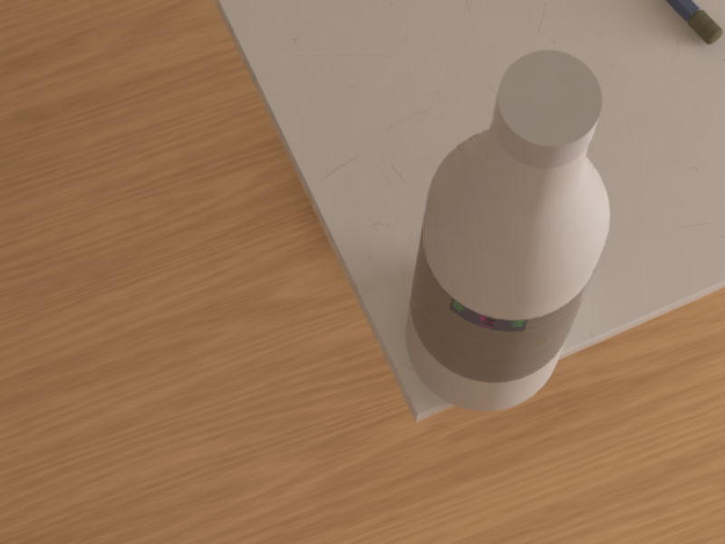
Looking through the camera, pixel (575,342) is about 857 mm away.
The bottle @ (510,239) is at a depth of 694 mm.
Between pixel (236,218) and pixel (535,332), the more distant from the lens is pixel (236,218).
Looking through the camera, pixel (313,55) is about 892 mm away.
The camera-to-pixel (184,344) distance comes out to 990 mm.
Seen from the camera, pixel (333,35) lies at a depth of 895 mm.
